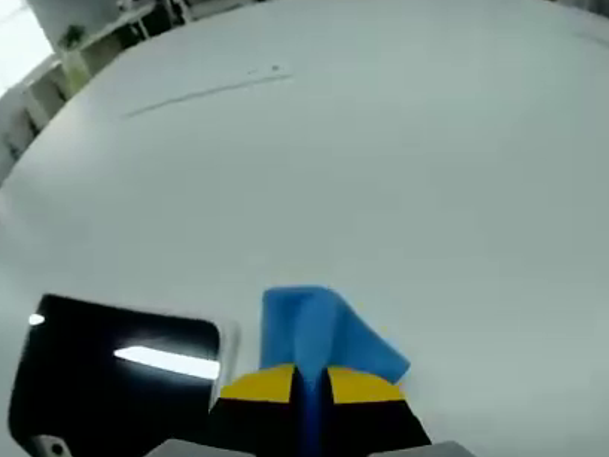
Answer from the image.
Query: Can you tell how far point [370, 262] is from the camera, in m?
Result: 0.196 m
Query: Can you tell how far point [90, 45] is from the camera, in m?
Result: 2.626 m
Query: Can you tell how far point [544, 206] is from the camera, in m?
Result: 0.188 m
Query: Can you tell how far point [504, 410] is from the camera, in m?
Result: 0.122 m
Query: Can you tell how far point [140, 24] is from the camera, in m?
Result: 2.783 m
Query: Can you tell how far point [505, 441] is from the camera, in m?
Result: 0.111 m
